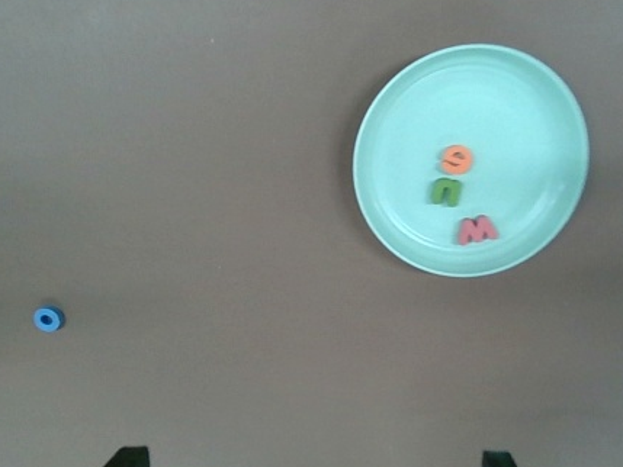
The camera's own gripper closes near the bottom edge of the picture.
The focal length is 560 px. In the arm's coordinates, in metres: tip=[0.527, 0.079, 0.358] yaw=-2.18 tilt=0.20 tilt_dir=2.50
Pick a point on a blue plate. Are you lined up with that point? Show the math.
Blue plate: pixel (485, 97)
Going straight down, the gripper lands at: (343, 199)
Offset right in the picture ≈ 0.122 m
Offset up in the picture ≈ 0.087 m
Picture right, in the arm's axes = (cos(yaw), sin(yaw)) = (cos(-2.18), sin(-2.18)) = (-0.572, -0.820)
Picture up, in the arm's axes = (-sin(yaw), cos(yaw)) = (0.820, -0.572)
Move = offset right × picture right + offset up × picture up = 0.122 × (-0.572, -0.820) + 0.087 × (0.820, -0.572) = (0.002, -0.150) m
New position = tip + move = (0.527, 0.079) + (0.002, -0.150) = (0.529, -0.071) m
Length of the move = √(0.002² + (-0.150)²) = 0.150 m
Lined up (within 0.02 m)? 0.150 ≥ 0.02, so no
